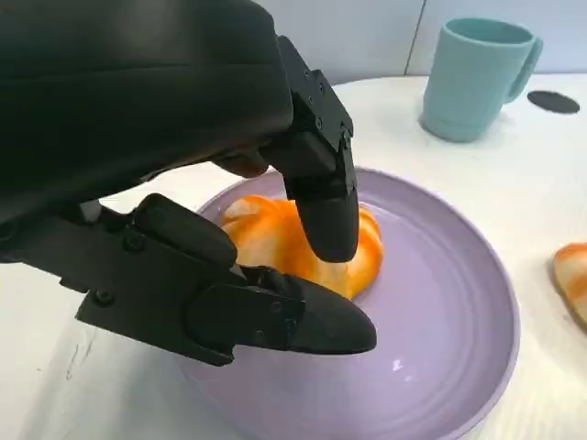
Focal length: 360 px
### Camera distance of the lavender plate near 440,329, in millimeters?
Approximately 217 mm.

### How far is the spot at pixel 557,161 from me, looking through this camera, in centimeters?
Its depth is about 35.6 cm.

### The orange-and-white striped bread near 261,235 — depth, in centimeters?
19.9 cm or so.

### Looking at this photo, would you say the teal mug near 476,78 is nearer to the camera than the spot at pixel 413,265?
no

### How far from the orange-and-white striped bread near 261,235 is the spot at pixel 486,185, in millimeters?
231 mm or so.

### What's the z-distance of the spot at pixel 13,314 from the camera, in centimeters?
Its depth is about 21.7 cm.

